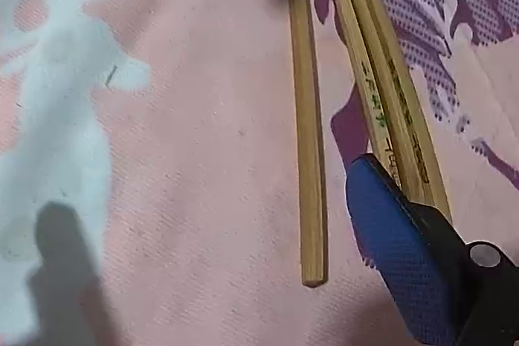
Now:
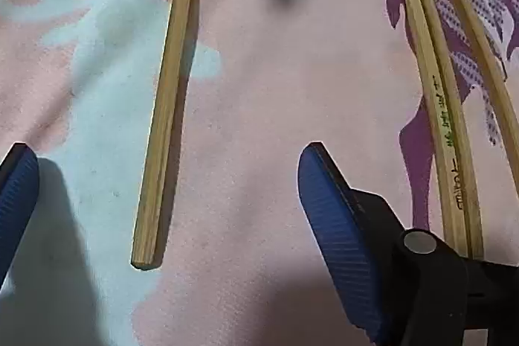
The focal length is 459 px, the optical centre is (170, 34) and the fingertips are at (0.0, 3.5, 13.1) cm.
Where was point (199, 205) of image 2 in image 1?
[135, 199]
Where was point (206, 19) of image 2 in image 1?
[138, 37]
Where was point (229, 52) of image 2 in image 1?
[159, 63]
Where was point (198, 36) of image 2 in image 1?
[130, 52]
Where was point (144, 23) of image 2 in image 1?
[83, 45]
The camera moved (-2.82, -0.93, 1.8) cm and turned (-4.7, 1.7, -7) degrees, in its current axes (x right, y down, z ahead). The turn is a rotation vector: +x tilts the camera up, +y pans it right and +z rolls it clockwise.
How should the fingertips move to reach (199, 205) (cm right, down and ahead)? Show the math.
In image 1: (135, 199)
Lens distortion: small
Without the rotation = (135, 199) rotated by (4.7, -1.7, 7) degrees = (105, 152)
Parallax in x = 105 - 199 = -94 px
Pixels from centre = 105 - 170 = -65 px
Depth = (focal length * move right - pixels from centre * move ahead) / parallax = (459 * (-2.82) - (-65) * 1.8) / (-94) = (-1294.38 - (-117)) / (-94) = -1177.38 / (-94) = 12.5 cm
Right of the camera ≈ 0.8 cm
Down from the camera ≈ 4.9 cm
Offset = (right, down, depth) - fingertips = (0.8, 4.9, 12.5) - (0.0, 3.5, 13.1) = (0.8, 1.4, -0.6) cm
Between the fingers? maybe
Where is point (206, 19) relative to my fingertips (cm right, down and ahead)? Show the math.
In image 1: (138, 37)
Lens distortion: small
Without the rotation = (138, 37) rotated by (4.7, -1.7, 7) degrees = (126, -5)
Parallax in x = 126 - 206 = -80 px
Pixels from centre = 126 - 170 = -44 px
Depth = (focal length * move right - pixels from centre * move ahead) / parallax = (459 * (-2.82) - (-44) * 1.8) / (-80) = (-1294.38 - (-79.2)) / (-80) = -1215.18 / (-80) = 15.2 cm
Right of the camera = (x - centre x) * depth / focal length = (206 - 170) * 15.2 / 459 = 1.2 cm
Down from the camera = (y - centre y) * depth / focal length = (19 - 34) * 15.2 / 459 = -0.5 cm
Offset = (right, down, depth) - fingertips = (1.2, -0.5, 15.2) - (0.0, 3.5, 13.1) = (1.2, -4.0, 2.1) cm
Between the fingers? no
